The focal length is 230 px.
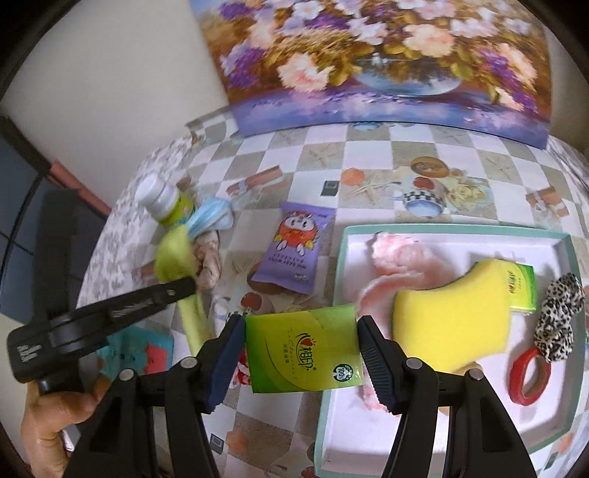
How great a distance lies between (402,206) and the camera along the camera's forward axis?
23.0cm

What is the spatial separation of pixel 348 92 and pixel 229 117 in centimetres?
26.8

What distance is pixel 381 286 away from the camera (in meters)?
0.165

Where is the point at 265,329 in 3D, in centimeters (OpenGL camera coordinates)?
(-1.8, -3.8, -11.7)

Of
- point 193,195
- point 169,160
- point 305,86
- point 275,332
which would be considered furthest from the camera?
point 169,160

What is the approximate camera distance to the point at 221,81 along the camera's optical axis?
0.975ft

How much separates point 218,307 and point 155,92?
0.598 m

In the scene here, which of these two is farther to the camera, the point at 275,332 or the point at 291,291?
the point at 291,291

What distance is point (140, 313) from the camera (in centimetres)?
10.2

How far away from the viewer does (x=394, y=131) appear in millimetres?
279

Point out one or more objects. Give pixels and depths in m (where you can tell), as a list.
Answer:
- purple wipes pack [294, 250]: 0.232 m
- yellow sponge [453, 312]: 0.117 m
- red tape ring [530, 371]
- spotted hair tie [559, 316]
- fluffy pink cloth [399, 257]: 0.191 m
- green tissue pack [303, 355]: 0.111 m

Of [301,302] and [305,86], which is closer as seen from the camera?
[301,302]

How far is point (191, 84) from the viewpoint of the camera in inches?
14.83

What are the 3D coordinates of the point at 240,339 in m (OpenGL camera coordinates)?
(-0.029, -0.041, -0.107)

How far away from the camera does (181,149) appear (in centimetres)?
48.4

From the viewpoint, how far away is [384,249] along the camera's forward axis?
0.203m

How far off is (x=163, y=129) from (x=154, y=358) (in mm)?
637

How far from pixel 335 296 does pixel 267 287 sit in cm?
8.1
